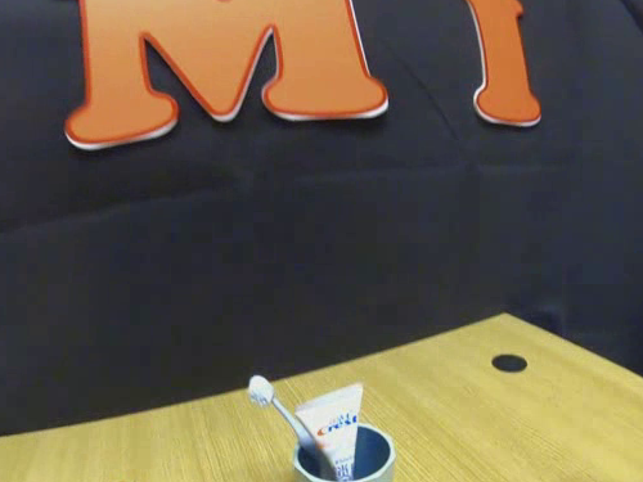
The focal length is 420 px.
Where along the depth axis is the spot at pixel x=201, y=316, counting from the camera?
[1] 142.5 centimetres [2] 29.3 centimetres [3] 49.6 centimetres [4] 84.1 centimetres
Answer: 3
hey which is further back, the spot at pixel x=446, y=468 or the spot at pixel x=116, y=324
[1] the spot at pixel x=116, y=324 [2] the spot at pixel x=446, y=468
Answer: 1
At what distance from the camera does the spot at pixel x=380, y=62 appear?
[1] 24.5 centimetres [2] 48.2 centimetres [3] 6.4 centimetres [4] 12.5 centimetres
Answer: 2
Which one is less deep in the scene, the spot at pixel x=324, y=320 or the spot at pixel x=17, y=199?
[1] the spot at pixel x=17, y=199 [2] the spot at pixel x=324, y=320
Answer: 1
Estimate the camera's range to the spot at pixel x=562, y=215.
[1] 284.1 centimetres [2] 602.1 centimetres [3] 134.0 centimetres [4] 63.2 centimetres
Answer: 4
